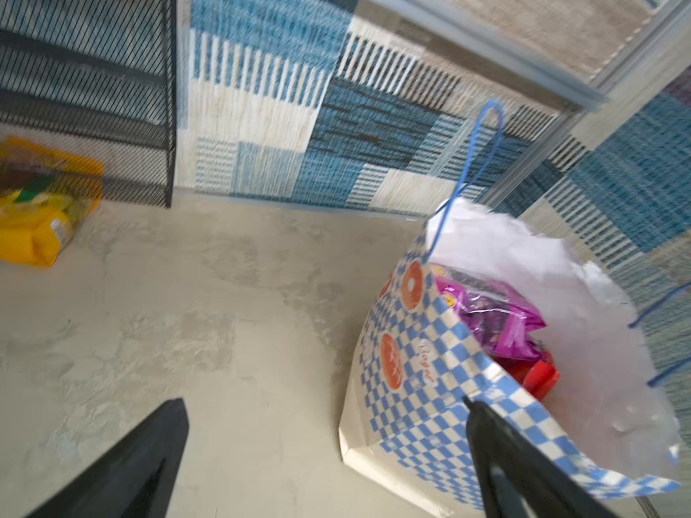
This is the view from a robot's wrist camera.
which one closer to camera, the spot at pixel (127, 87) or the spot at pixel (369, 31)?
spot at pixel (127, 87)
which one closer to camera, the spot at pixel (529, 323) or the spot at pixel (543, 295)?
spot at pixel (529, 323)
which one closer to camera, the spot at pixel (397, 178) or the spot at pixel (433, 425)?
spot at pixel (433, 425)
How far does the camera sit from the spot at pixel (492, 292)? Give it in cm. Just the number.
37.7
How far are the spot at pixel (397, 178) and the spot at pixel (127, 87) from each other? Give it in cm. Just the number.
54.1
